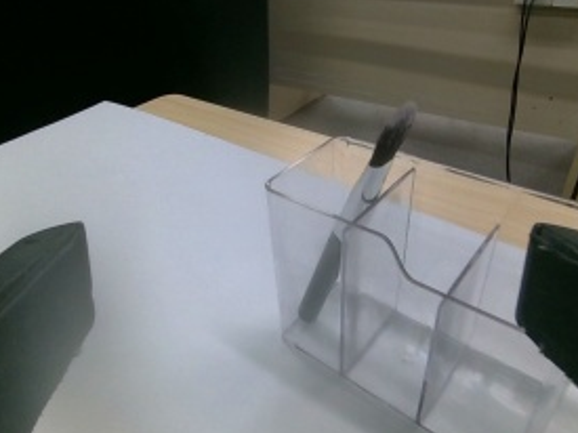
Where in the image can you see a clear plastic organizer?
(408,305)

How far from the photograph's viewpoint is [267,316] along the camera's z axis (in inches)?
10.61

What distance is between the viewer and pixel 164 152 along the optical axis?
446 mm

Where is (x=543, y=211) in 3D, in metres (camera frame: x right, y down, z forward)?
(0.098, -0.002, 0.182)

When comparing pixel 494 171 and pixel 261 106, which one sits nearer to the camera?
pixel 261 106

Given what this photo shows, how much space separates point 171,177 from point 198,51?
0.807 meters

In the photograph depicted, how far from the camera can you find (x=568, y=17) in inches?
44.22

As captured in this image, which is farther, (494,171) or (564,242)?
(494,171)

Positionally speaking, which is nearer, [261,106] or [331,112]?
[261,106]

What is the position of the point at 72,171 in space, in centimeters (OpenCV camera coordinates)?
(-20.9, -4.4, 42.8)

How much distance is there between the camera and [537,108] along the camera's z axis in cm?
127.6

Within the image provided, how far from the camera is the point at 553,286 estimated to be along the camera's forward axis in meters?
0.084

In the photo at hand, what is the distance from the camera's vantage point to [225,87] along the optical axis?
1.234 metres

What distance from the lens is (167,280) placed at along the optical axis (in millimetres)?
299

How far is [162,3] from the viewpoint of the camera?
993 millimetres

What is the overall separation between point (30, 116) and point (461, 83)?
1.132m

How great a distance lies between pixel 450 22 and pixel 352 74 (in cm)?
36.7

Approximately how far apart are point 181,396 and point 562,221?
18.9 centimetres
